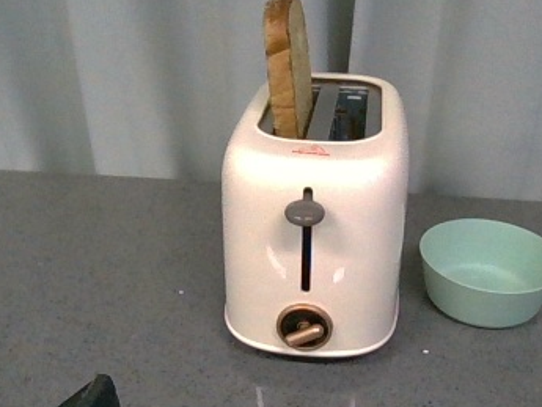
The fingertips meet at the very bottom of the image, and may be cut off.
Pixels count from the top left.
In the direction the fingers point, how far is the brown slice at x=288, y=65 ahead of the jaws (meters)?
approximately 0.367 meters
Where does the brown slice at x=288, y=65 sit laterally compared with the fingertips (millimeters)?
21 millimeters left
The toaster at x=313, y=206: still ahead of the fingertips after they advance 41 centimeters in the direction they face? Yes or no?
no
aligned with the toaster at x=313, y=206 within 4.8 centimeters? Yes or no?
no
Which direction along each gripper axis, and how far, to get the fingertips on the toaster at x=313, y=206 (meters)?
0.005 meters left / 0.087 meters down / 0.269 meters forward
